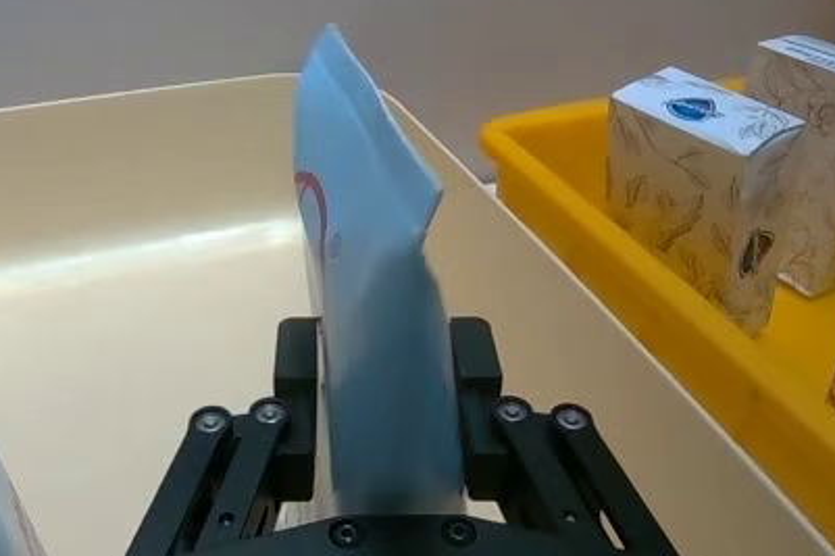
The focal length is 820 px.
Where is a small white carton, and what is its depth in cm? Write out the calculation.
Location: (702, 157)
Opposite edges: (606, 180), (784, 213)
Size in the image = √((784 − 606)² + (213 − 180)²) = 181 px
Actual size ≈ 6.5 cm
Depth = focal length × actual size / size in the image = 820 × 6.5 / 181 = 29.4 cm
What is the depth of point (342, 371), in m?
0.146
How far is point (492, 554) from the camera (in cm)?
12.6
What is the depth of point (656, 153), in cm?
30.0
